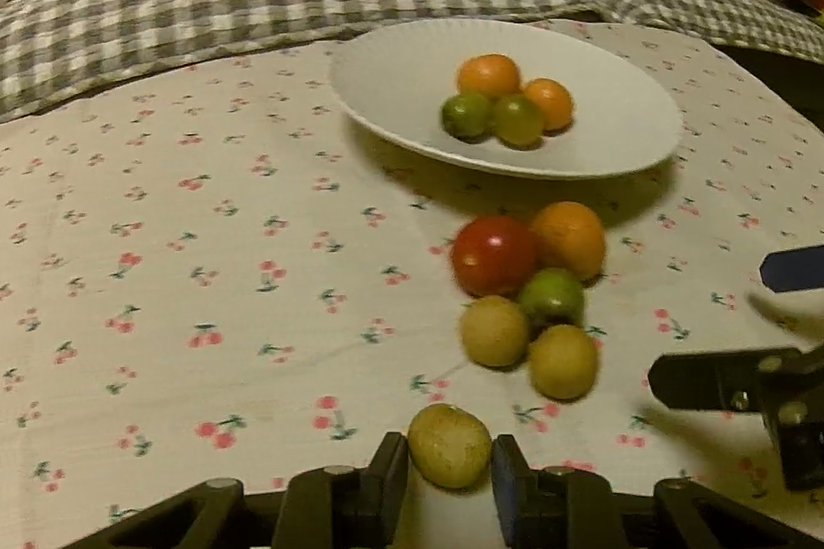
<question>depth relative to the camera, the white plate @ (x=391, y=78) vs the cherry-print cloth @ (x=142, y=289): farther or closer?</question>
<answer>Farther.</answer>
<question>in this photo, which way does the yellowish fruit @ (x=563, y=357) have to slide to end up at the cherry-print cloth @ (x=142, y=289): right or left?</question>
<answer>Left.</answer>
<question>To head to the white plate @ (x=391, y=78), should the cherry-print cloth @ (x=142, y=289) move down or up in the image?</question>
<answer>Up.</answer>
<question>Seen from the wrist camera, is moving the cherry-print cloth @ (x=142, y=289) toward the white plate @ (x=391, y=78) a move to the right or to the left?</question>
<answer>Right.</answer>
<question>To reach the yellowish fruit @ (x=563, y=357), which is stationary, would the white plate @ (x=391, y=78) move closer to the camera or farther from the camera?</question>
<answer>Closer.</answer>
<question>Which 3D move takes the white plate @ (x=391, y=78) to the yellow fruit @ (x=571, y=234), stated as camera left/right, up/down and forward/back distances?</question>
<answer>Right 8.8 cm; down 11.5 cm; back 9.0 cm.</answer>
<question>Direction in the image for moving the yellow fruit @ (x=571, y=234) to the yellowish fruit @ (x=563, y=357)? Answer up or down.</question>
<answer>Down.</answer>
<question>Does the width of the yellowish fruit @ (x=563, y=357) fall short of 1 cm?</question>
<answer>No.</answer>
